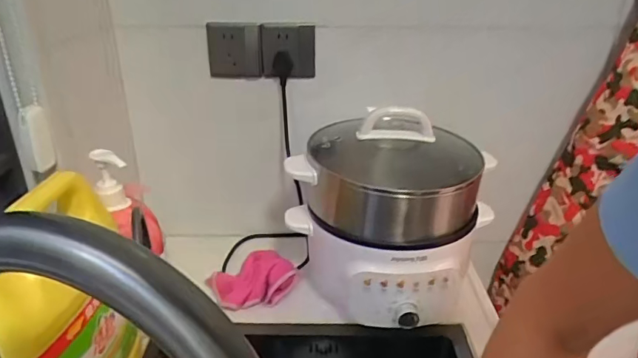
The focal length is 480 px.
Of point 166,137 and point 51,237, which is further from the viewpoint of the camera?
point 166,137

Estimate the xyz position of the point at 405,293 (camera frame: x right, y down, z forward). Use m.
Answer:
(0.117, 0.156, 0.648)

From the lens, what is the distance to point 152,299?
19.2 cm

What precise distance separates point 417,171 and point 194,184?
1.581 feet

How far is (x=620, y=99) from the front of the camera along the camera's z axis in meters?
0.72

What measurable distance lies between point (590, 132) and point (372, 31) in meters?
0.39

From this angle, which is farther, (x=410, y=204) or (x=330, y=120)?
(x=330, y=120)

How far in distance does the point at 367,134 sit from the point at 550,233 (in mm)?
398

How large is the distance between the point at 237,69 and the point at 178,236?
340 millimetres

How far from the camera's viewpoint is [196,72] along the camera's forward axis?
0.79 metres

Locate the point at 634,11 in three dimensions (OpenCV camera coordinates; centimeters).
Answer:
(49.5, -26.3, 74.6)

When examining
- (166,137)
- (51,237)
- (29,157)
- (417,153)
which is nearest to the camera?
(51,237)

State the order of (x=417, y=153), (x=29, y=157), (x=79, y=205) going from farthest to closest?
(x=417, y=153), (x=29, y=157), (x=79, y=205)

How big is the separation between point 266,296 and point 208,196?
38.1 cm

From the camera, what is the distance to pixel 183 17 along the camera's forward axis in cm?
72.2

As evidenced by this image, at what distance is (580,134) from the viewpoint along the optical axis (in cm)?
77.1

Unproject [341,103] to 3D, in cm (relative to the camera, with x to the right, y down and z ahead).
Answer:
(4.4, -14.8, 93.6)

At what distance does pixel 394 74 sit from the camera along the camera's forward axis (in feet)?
3.12

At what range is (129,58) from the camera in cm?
78.4

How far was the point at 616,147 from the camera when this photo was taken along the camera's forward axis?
730 mm

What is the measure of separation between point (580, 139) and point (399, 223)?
37.1 cm

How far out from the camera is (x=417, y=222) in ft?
2.02
